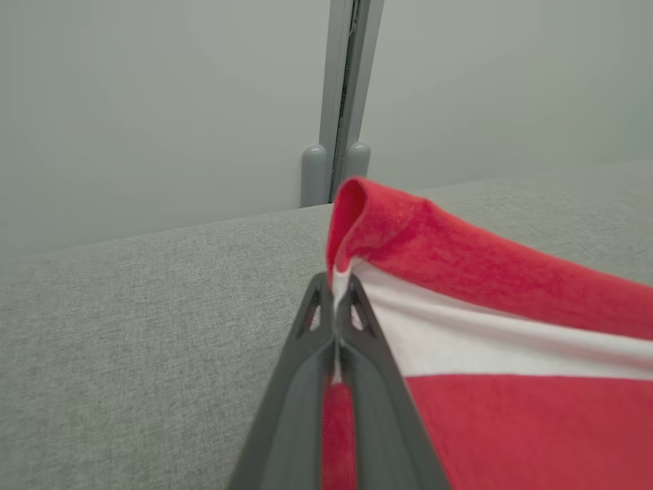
What's the camera depth reading for the point at (215, 70)? Use m. Use a full sentence. Answer: The camera sees the point at (215, 70) at a depth of 0.442 meters.
Find the depth of the grey post at (351, 90). Use m. Use a full sentence. Answer: The scene depth at the grey post at (351, 90) is 0.520 meters.
Quick one: depth of the point at (9, 130)? Use m. Use a full sentence. Answer: The distance between the lens and the point at (9, 130) is 0.405 meters.
What's the distance from my viewpoint to the pale wall at (99, 89)? Use m. Use a full sentence. Answer: Measured from the camera, the pale wall at (99, 89) is 0.412 meters away.
I'd like to know the distance between the point at (58, 134) and the grey post at (351, 90). Use m. Use a full sentence. Answer: The segment joining the point at (58, 134) and the grey post at (351, 90) has a length of 0.378 meters.
